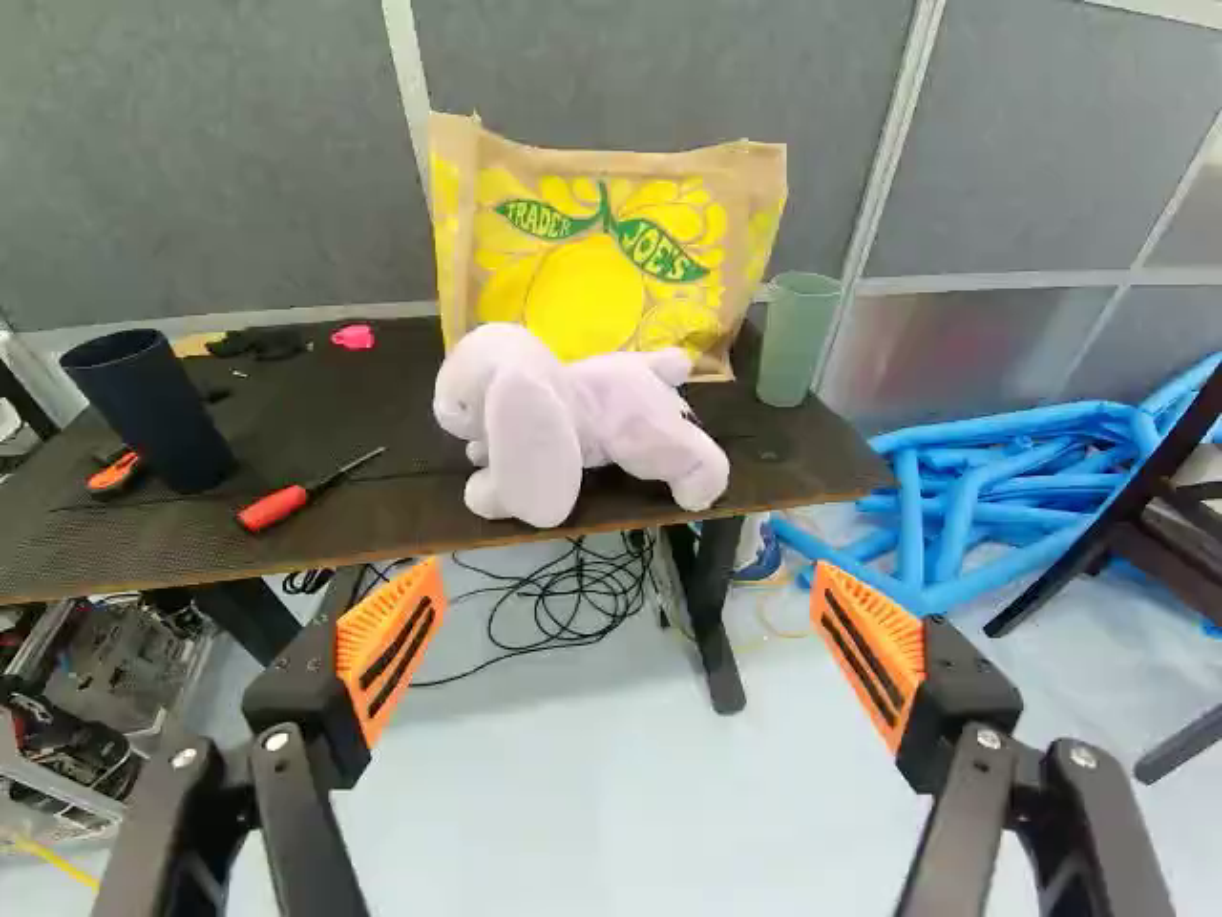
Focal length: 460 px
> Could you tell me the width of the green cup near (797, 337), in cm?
Best guess: 8cm.
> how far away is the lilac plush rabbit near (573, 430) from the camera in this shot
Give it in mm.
About 434mm.
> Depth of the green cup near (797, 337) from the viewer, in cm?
The green cup near (797, 337) sits about 60cm away.
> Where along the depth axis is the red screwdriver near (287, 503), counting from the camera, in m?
0.50m, roughly.
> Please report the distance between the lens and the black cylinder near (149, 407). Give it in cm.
About 46cm from the camera.
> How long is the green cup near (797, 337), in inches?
7in.
